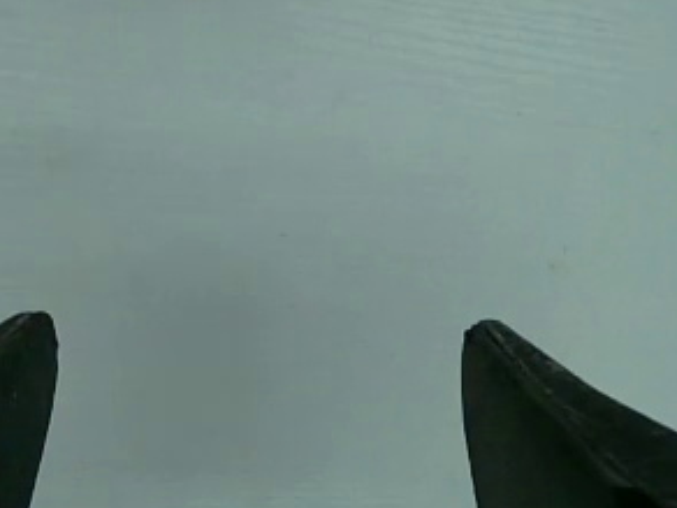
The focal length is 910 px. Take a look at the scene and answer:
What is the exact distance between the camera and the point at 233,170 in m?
0.293

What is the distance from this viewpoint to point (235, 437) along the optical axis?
323 mm

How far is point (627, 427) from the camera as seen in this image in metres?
0.099

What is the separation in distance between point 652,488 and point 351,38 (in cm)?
23.1

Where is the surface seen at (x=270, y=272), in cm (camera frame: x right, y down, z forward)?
(-2.3, 0.6, 30.8)

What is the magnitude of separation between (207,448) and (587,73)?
0.621 feet

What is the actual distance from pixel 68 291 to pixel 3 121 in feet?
0.189

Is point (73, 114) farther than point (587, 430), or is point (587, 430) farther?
point (73, 114)

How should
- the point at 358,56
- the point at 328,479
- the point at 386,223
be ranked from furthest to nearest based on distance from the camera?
the point at 328,479, the point at 386,223, the point at 358,56

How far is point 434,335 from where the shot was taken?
0.336m

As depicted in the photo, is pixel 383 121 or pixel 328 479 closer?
pixel 383 121

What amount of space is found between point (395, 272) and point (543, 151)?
69 millimetres

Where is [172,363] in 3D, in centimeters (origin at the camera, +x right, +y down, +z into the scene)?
(-5.6, 3.7, 30.6)

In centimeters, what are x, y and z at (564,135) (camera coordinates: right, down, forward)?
(8.1, -4.3, 32.9)

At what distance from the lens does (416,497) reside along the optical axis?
356 millimetres

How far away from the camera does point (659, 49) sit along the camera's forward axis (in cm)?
33.1

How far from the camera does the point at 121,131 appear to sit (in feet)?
0.912

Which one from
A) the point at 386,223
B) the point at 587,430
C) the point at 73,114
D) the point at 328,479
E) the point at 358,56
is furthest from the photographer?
the point at 328,479

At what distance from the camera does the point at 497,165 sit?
324 millimetres

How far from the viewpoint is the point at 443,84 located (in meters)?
0.308

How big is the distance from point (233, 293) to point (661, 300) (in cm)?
17.4

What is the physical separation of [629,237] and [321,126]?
0.435 feet
